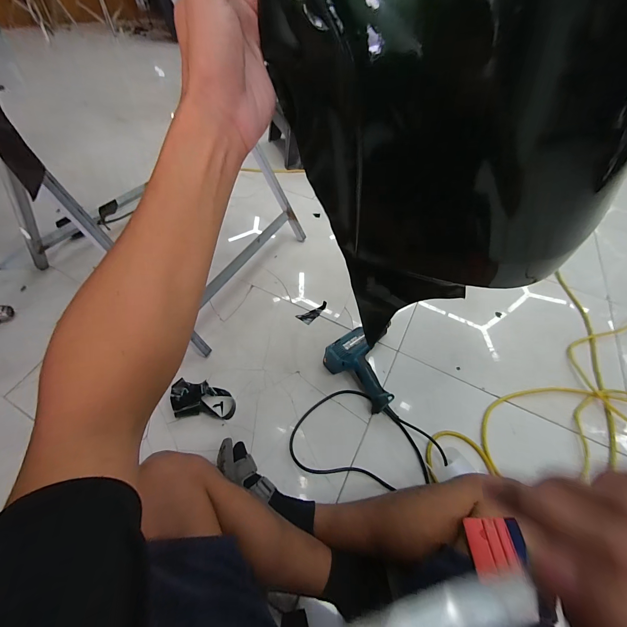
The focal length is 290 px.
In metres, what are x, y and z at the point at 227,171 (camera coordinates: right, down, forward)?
(-0.063, -0.104, 0.213)

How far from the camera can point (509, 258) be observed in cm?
37.9

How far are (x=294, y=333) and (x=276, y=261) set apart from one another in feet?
1.04

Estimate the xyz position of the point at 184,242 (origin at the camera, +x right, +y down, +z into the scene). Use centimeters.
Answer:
(-8.8, -4.9, 19.9)

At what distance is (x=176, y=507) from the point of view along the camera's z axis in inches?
14.35

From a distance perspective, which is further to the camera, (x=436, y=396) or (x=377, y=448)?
(x=436, y=396)

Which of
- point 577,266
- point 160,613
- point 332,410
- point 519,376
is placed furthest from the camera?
point 577,266

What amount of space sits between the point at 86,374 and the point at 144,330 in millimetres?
40

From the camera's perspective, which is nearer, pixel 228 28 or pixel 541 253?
pixel 228 28

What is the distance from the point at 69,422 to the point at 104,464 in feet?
0.11

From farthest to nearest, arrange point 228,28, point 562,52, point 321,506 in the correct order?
point 321,506 → point 562,52 → point 228,28

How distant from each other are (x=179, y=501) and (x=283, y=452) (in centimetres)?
28.9

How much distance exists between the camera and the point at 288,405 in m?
0.70

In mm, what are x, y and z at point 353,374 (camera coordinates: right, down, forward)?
(104, 158, 757)

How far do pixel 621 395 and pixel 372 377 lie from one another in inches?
28.22

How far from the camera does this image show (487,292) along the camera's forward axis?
3.212ft

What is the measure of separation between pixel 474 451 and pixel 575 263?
0.99 meters

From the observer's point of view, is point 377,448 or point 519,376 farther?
point 519,376

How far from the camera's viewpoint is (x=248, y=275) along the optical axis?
0.98m

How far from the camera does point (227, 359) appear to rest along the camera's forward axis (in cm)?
77.4

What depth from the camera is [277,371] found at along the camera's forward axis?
2.495 ft

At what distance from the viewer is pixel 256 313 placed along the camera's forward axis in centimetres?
89.7

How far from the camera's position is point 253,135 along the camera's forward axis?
0.712ft
